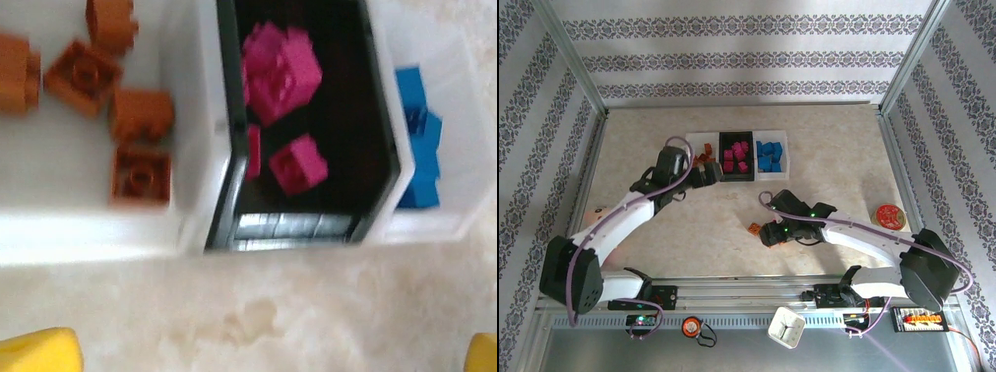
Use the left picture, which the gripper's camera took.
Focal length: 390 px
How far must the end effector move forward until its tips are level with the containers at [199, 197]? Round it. 4 inches
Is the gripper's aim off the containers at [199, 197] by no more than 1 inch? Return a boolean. false
